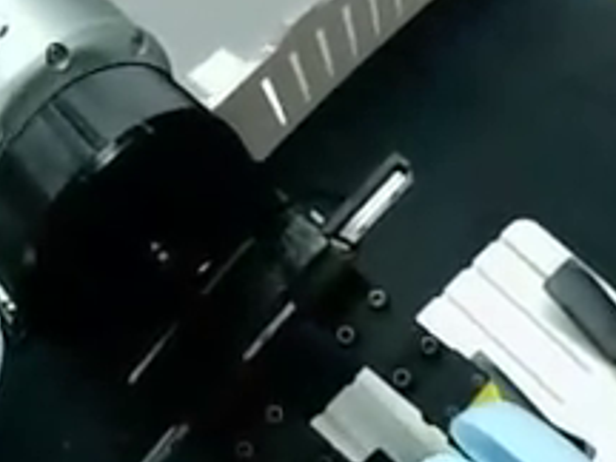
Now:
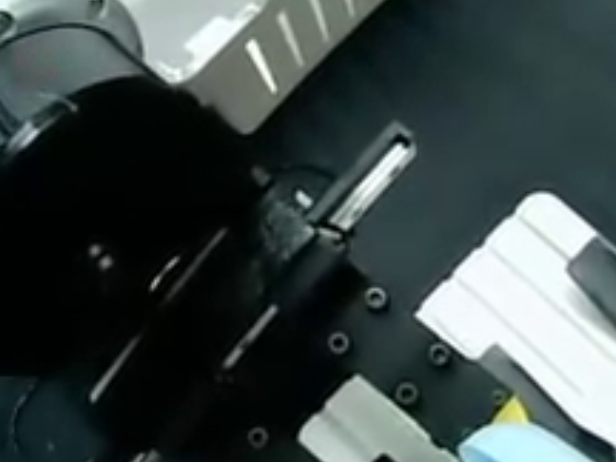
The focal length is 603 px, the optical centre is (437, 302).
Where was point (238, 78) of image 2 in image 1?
[253, 111]
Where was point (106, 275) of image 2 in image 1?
[162, 267]
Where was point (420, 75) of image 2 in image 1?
[417, 111]
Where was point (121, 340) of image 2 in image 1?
[160, 328]
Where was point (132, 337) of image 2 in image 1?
[170, 326]
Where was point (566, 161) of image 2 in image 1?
[547, 190]
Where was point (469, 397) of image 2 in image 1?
[454, 379]
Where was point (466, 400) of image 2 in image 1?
[452, 382]
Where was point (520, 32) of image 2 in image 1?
[508, 73]
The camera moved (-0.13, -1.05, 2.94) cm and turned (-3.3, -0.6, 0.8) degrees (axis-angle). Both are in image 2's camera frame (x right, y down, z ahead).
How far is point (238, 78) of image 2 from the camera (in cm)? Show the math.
Match in image 1: (253, 111)
Lens distortion: too large to triangulate
Estimated depth ≈ 25.6 cm
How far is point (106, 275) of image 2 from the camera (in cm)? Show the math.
Match in image 1: (162, 267)
Lens distortion: too large to triangulate
Estimated depth ≈ 10.0 cm
